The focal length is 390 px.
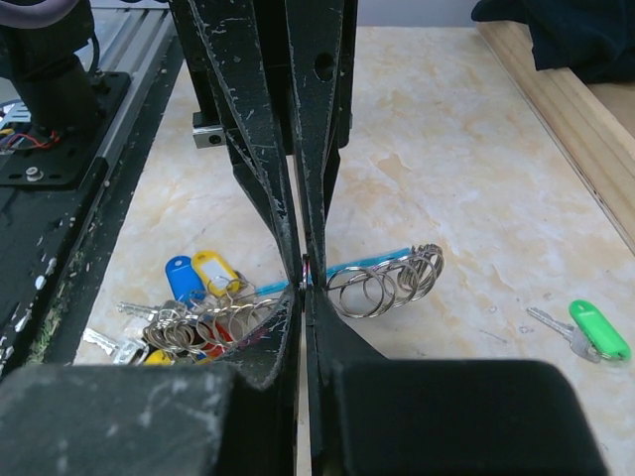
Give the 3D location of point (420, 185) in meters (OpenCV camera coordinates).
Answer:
(0.097, -0.052, 0.367)

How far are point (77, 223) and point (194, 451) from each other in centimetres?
36.6

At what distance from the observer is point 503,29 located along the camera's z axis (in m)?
0.507

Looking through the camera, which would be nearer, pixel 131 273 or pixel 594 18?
pixel 131 273

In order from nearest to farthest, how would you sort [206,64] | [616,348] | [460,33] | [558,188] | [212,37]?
[212,37] → [206,64] → [616,348] → [558,188] → [460,33]

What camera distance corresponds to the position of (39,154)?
1.199 ft

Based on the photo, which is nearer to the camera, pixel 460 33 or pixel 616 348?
pixel 616 348

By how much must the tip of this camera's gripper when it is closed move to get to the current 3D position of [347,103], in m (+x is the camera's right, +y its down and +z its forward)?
(0.018, -0.084, 0.032)

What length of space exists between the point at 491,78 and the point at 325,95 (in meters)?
0.449

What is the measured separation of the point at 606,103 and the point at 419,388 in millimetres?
570

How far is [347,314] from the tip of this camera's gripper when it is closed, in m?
0.136

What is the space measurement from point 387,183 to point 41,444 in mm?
356

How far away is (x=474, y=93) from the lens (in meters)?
0.473

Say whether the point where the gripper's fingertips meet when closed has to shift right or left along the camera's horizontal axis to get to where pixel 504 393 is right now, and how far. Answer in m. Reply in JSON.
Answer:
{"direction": "right", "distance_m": 0.020}

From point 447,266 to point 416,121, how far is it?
0.198 m

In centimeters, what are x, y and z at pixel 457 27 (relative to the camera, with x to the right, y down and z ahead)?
(21.8, -33.2, 59.6)

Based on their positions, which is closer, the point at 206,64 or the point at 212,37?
the point at 212,37

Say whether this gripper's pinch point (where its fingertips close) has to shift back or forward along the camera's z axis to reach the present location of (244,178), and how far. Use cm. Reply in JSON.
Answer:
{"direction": "forward", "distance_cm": 3.8}

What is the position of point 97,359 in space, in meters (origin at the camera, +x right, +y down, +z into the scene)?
(-0.145, 0.078, 0.255)

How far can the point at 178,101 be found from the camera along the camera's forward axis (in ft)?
1.476

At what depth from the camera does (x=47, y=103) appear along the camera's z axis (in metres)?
0.362

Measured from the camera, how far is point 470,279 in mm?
301

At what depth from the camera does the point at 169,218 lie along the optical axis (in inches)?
13.18

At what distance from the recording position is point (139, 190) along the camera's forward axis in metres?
0.356

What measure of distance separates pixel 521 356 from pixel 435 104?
12.12 inches

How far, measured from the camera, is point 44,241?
12.35 inches

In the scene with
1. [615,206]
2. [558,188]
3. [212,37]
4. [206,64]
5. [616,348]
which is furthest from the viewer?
[558,188]
